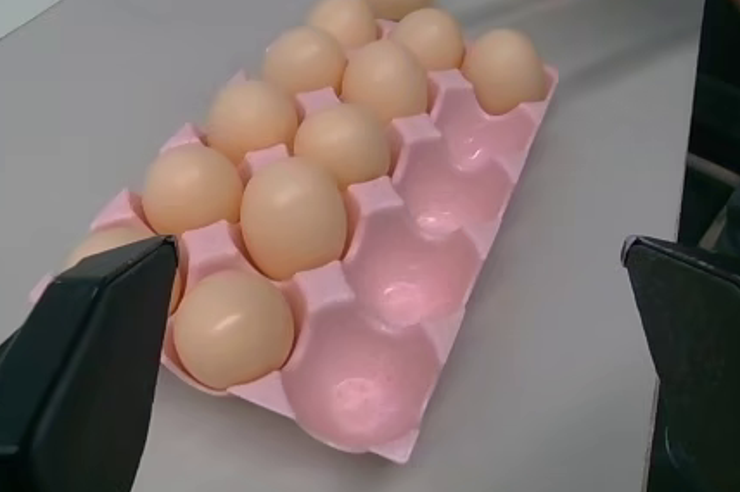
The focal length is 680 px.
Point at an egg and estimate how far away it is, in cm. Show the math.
Location: (236, 323)
Edge pixels: (174, 347), (289, 309)
Apparent size = √((289 − 174)² + (347 − 309)²) = 121 px
True size ≈ 3.7 cm
Distance = focal length × true size ÷ apparent size = 680 × 3.7 ÷ 121 = 20.8 cm
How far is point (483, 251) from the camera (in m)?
0.236
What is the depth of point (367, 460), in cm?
21.6
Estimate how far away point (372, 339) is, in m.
0.228
